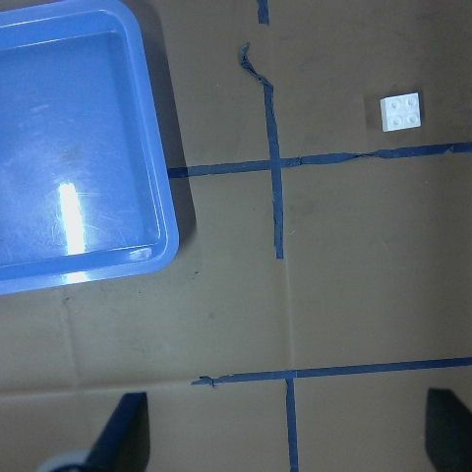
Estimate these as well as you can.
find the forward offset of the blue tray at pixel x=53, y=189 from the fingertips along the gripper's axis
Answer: 13.0 in in the pointing direction.
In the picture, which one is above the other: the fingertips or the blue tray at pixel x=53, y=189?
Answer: In the picture, the blue tray at pixel x=53, y=189 is above the fingertips.
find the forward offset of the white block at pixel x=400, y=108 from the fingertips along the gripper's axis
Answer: 11.7 in in the pointing direction.
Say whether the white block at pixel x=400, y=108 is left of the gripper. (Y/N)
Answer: N
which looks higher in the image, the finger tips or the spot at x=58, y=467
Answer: The finger tips are higher in the image.
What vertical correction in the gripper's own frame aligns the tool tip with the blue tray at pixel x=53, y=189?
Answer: In the tool frame, the vertical correction needed to align with the blue tray at pixel x=53, y=189 is 2.8 in up.
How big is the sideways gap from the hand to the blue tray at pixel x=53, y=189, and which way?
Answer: 8.7 in left to line up with the blue tray at pixel x=53, y=189.
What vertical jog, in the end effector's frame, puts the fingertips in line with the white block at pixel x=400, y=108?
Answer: The TCP, moving up or down in the gripper frame to center on the white block at pixel x=400, y=108, needs to go 5.8 in up.
